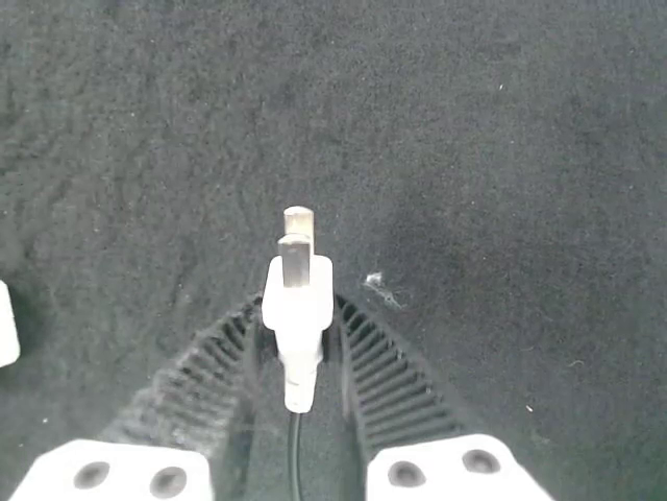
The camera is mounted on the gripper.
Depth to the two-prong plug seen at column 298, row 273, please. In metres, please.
0.112 m

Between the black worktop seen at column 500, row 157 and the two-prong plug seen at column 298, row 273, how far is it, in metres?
0.109 m

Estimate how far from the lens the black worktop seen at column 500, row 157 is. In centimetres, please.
18.2 cm

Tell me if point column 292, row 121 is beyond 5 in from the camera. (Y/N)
Y

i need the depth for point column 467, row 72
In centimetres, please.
18.3 cm

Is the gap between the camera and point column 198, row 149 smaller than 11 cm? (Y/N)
N

